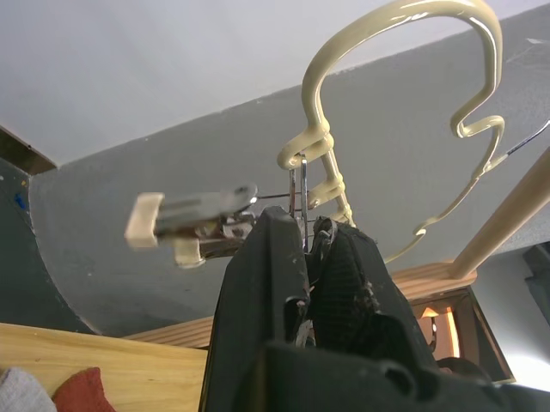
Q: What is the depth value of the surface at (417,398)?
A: Estimated at 5 cm.
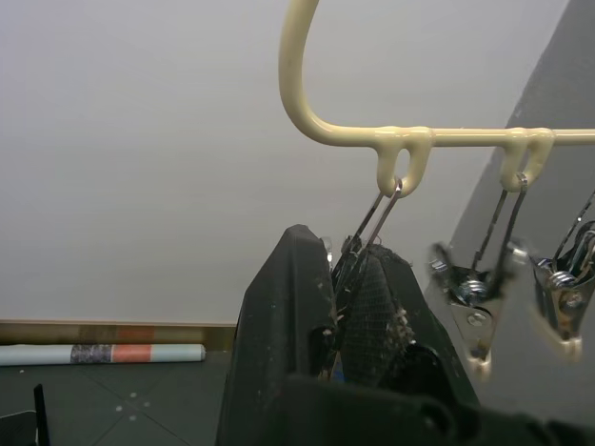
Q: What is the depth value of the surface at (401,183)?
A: Estimated at 12 cm.
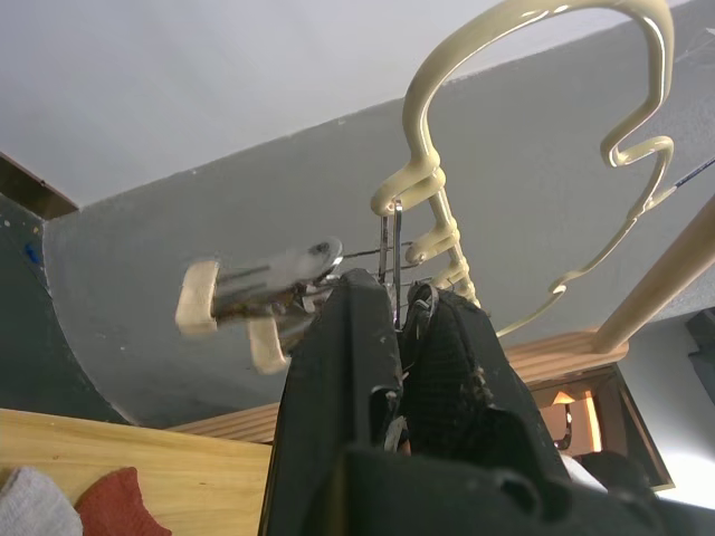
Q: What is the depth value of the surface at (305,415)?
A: Estimated at 7 cm.
